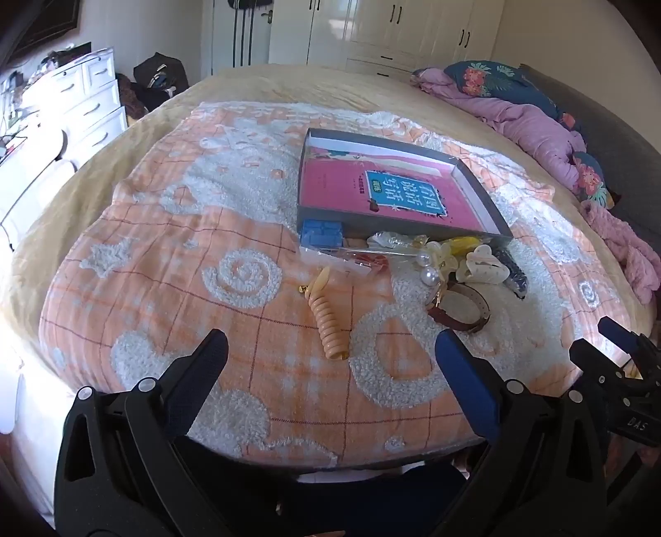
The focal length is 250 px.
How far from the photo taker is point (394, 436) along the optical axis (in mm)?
172

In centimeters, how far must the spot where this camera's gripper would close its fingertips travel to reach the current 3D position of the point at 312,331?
8.1

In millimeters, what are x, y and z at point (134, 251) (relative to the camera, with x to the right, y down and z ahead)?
(-219, -14, 222)

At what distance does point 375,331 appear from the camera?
21.7 centimetres

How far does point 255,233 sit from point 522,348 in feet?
1.07

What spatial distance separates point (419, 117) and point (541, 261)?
0.66 m

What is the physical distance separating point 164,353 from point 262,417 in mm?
94

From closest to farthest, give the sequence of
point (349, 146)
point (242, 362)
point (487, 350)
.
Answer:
1. point (242, 362)
2. point (487, 350)
3. point (349, 146)

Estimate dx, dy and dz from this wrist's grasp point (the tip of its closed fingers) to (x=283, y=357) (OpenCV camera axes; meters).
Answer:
(-0.037, 0.040, 0.061)

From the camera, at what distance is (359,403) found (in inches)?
7.15

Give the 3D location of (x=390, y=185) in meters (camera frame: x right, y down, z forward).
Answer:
(0.092, -0.120, 0.371)

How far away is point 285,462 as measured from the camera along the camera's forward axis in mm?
155

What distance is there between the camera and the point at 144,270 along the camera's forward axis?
211 mm

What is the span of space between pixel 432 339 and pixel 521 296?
0.17 meters

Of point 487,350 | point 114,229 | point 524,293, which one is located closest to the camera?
point 487,350

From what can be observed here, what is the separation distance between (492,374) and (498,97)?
151.7 centimetres

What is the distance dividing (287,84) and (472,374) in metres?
1.07

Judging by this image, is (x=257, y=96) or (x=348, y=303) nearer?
(x=348, y=303)

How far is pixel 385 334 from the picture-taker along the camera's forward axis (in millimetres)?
217

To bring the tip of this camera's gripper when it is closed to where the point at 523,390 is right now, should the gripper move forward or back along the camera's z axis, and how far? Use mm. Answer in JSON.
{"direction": "back", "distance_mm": 74}

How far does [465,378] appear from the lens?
0.253 ft

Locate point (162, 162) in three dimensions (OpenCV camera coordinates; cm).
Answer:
(-28.9, -17.4, 34.2)

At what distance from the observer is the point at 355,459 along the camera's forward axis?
16.5 cm

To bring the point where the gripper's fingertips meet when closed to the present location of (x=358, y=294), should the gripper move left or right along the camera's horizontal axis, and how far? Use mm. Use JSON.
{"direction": "right", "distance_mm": 27}

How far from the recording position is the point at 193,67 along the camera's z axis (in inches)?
80.75

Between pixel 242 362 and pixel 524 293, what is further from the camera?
pixel 524 293

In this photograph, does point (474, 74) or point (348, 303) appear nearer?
point (348, 303)
